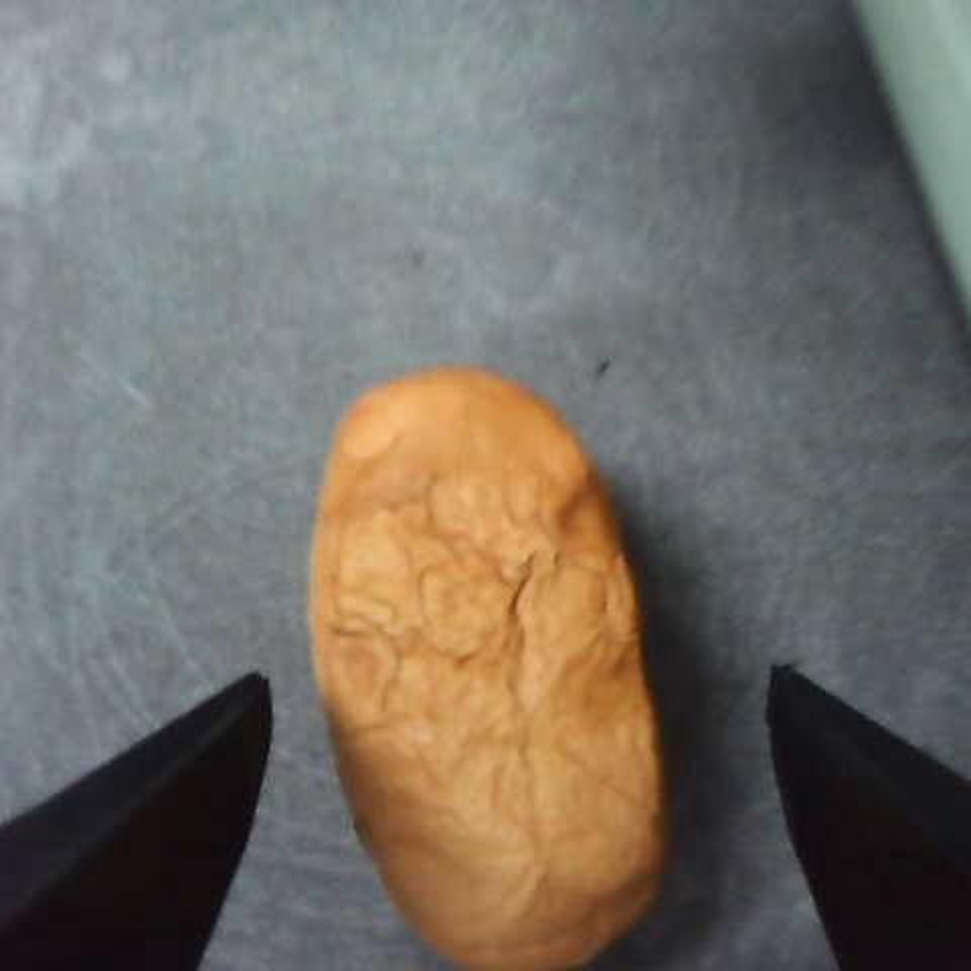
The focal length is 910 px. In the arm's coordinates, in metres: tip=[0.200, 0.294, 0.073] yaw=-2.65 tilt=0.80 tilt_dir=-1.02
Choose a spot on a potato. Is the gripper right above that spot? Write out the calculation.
Potato: pixel (472, 597)
Spot straight below the gripper: (525, 705)
Gap right in the picture ≈ -0.008 m
Gap up in the picture ≈ 0.015 m
Picture right, in the arm's axes = (cos(yaw), sin(yaw)) = (cos(-2.65), sin(-2.65)) = (-0.882, -0.472)
Picture up, in the arm's axes = (-sin(yaw), cos(yaw)) = (0.472, -0.882)
Move = gap right × picture right + gap up × picture up = -0.008 × (-0.882, -0.472) + 0.015 × (0.472, -0.882) = (0.014, -0.009) m
Target = tip + move = (0.200, 0.294) + (0.014, -0.009) = (0.214, 0.285) m
Distance to move = √(0.014² + (-0.009)²) = 0.017 m
Lined up (within 0.02 m)? 0.017 < 0.02, so yes
